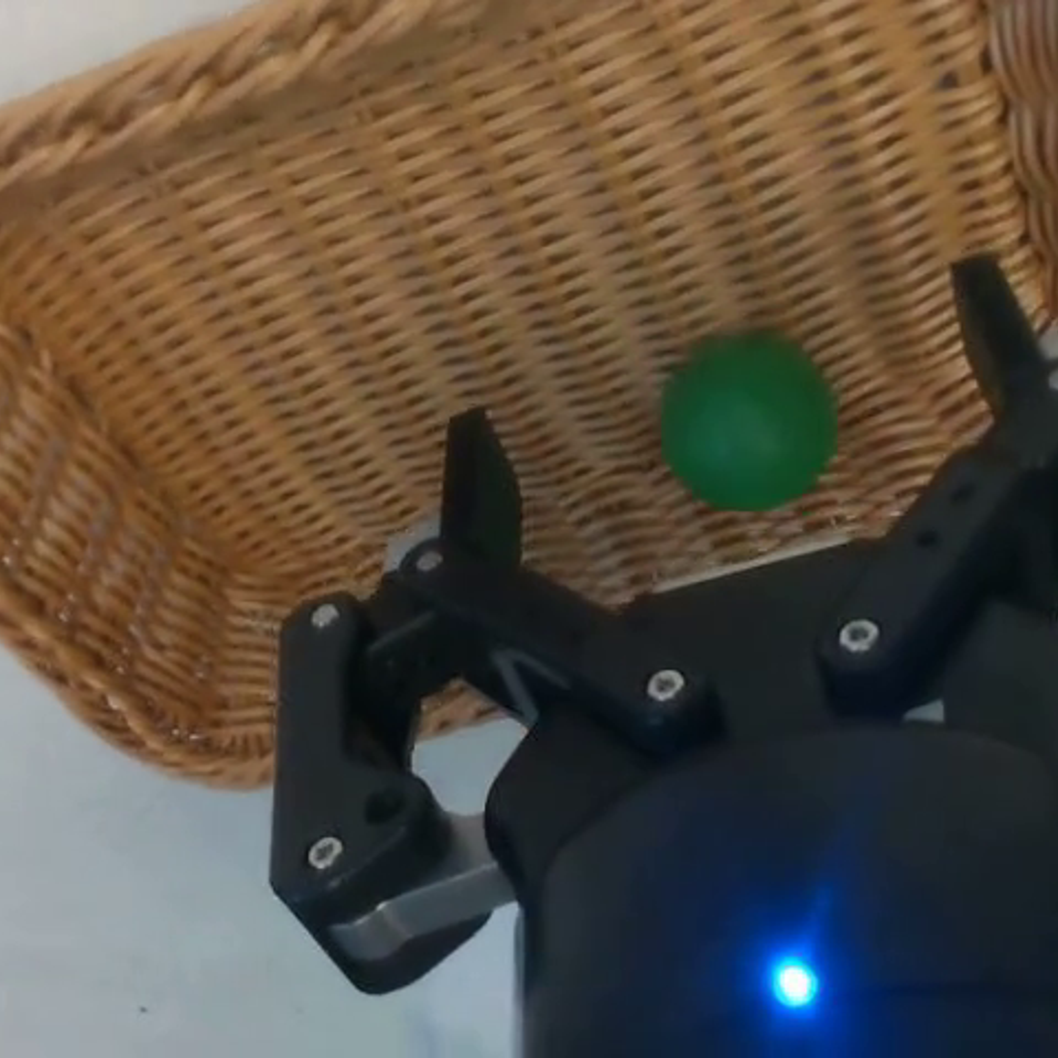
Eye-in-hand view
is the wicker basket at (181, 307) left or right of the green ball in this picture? left
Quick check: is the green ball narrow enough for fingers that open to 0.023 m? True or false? False
